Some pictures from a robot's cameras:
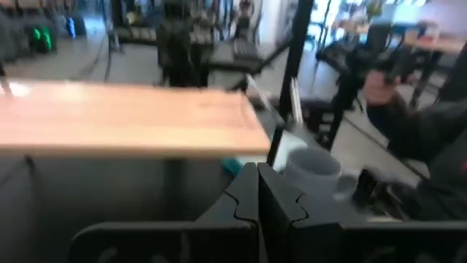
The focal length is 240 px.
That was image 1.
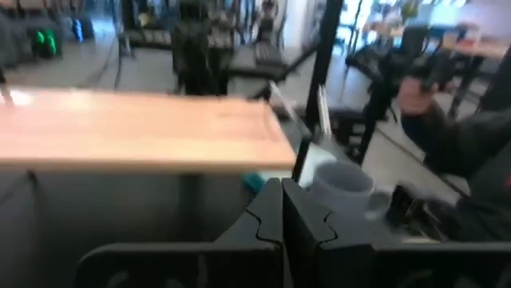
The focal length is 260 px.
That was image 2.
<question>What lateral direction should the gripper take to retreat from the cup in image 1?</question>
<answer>left</answer>
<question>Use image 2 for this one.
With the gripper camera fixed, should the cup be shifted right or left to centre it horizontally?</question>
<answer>left</answer>
